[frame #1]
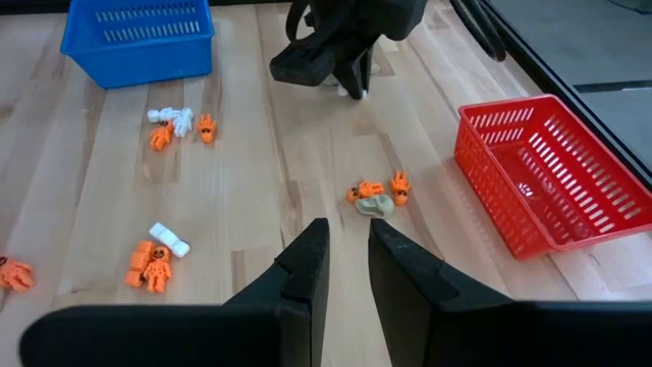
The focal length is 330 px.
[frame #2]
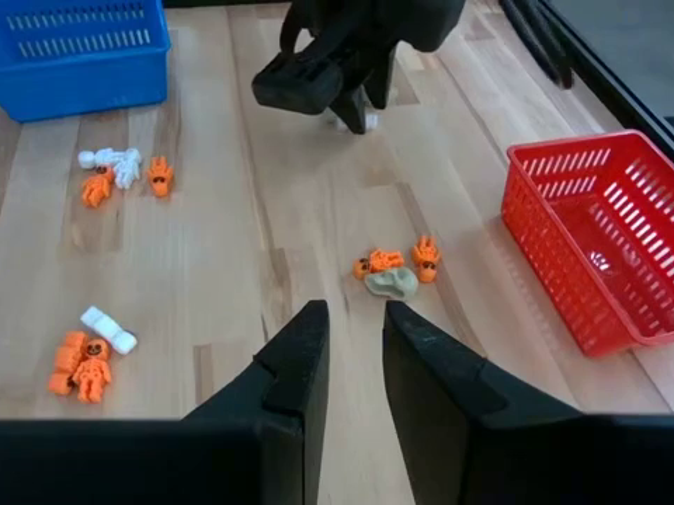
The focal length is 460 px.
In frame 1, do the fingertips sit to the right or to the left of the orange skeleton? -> right
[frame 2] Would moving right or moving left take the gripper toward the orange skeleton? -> left
